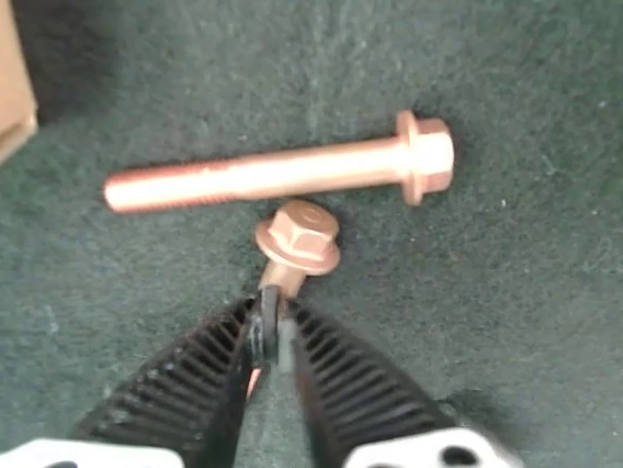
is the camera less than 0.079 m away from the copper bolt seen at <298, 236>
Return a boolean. False
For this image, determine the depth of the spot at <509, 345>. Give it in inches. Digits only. 5.9
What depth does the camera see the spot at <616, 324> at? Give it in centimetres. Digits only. 14.9
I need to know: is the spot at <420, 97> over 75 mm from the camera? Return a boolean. True
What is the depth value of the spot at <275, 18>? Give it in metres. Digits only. 0.101
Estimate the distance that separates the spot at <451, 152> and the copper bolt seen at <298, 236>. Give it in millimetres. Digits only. 38
